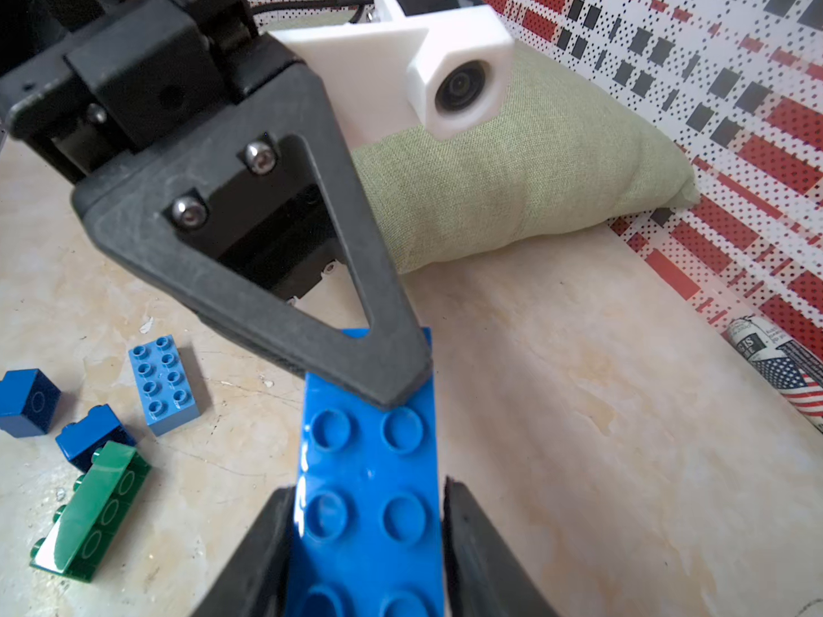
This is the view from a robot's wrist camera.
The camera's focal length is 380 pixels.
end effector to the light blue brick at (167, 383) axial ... 16 centimetres
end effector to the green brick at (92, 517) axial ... 8 centimetres
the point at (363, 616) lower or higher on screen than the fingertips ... lower
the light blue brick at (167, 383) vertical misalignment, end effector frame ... 9 centimetres down
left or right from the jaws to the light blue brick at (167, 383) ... left
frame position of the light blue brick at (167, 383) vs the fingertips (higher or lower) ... higher
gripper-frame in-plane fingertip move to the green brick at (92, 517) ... 16 centimetres left / 11 centimetres down
